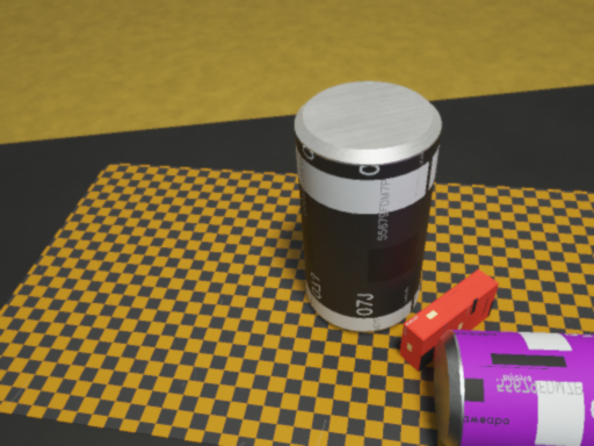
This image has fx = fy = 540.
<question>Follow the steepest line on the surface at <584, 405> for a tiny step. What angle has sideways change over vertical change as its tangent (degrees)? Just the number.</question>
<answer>51</answer>
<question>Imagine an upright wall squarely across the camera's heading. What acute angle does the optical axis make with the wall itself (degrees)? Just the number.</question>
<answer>48</answer>
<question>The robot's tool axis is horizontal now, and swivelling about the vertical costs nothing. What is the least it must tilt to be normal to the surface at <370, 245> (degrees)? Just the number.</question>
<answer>0</answer>
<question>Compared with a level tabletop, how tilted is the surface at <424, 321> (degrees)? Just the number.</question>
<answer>0</answer>
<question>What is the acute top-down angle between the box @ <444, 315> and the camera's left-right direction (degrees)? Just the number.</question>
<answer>37</answer>
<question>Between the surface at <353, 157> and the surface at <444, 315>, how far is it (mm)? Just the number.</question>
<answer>102</answer>
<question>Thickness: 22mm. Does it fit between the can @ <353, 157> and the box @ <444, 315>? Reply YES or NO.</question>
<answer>NO</answer>
